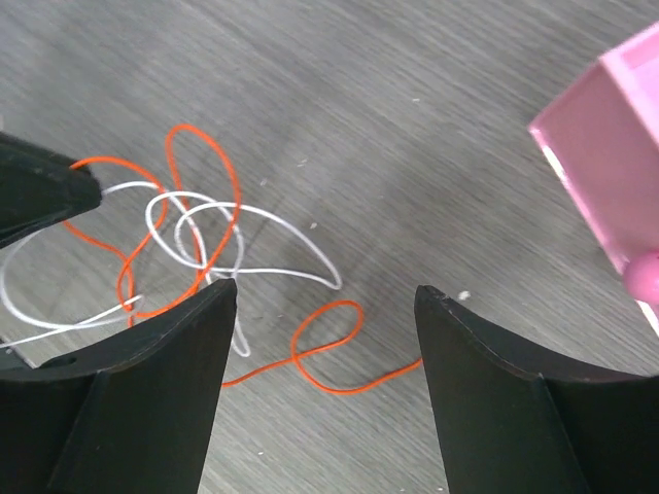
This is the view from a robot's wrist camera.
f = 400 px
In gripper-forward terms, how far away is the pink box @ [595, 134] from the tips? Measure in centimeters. Around 3.4 centimetres.
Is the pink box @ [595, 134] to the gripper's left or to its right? Right.
